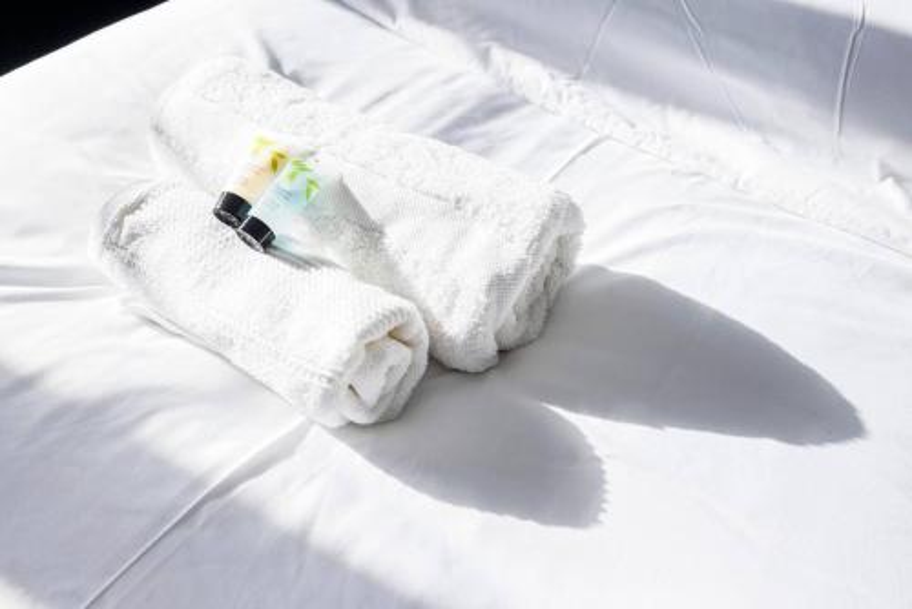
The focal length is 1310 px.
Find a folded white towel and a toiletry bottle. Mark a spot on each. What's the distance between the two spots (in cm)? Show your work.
Folded white towel: pixel (398, 208), depth ≈ 99.8 cm
Toiletry bottle: pixel (289, 203), depth ≈ 98.1 cm
Difference across the image ≈ 8.1 cm
Depth difference = 99.8 − 98.1 = 1.7 cm
Distance = √(difference across the image² + depth difference²) = √(8.1² + 1.7²) = 8.3 cm
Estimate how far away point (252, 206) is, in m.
0.989
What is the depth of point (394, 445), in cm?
94.1
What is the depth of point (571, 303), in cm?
103.6
